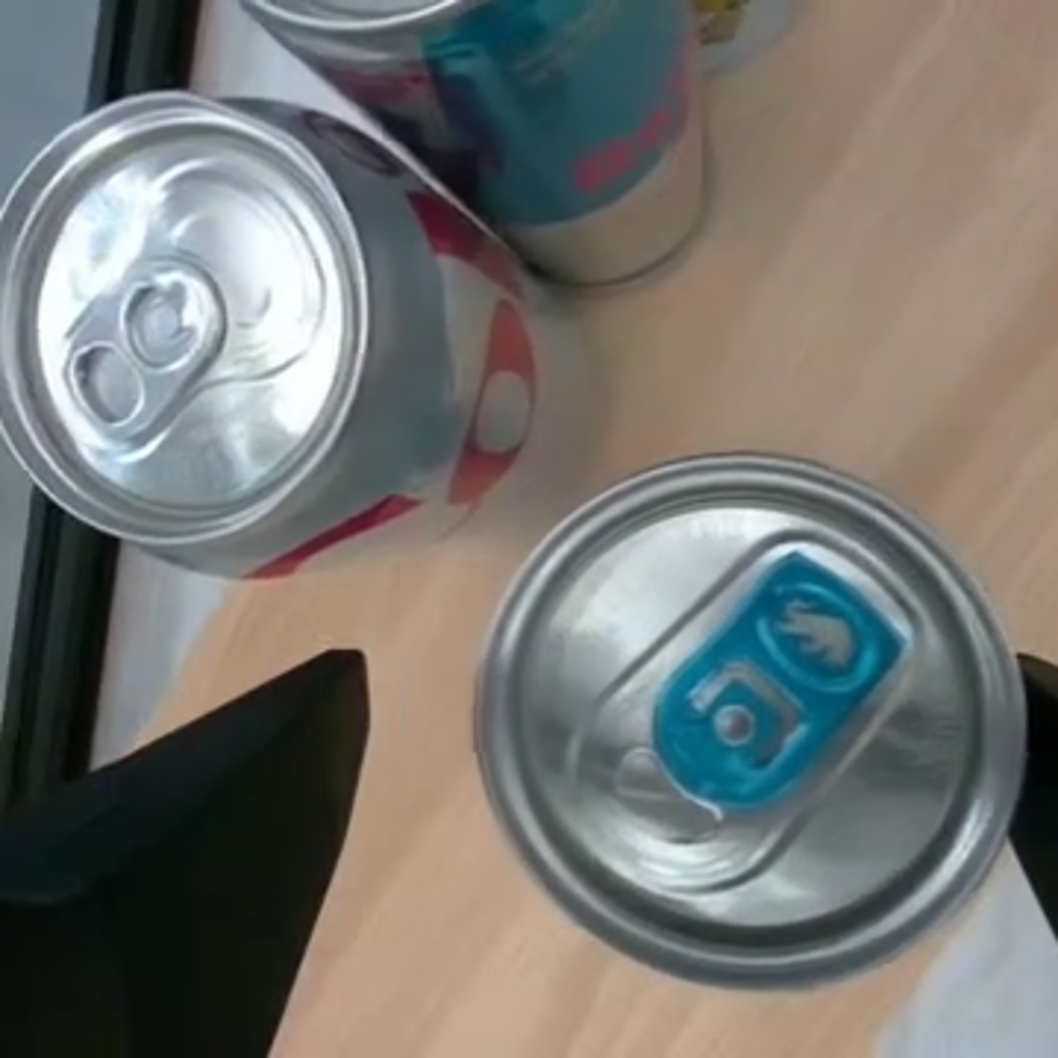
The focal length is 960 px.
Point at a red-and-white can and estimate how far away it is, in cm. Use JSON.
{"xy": [274, 348], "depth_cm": 11.0}
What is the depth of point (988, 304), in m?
0.206
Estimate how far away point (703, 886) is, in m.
0.087
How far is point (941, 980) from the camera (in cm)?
25.7
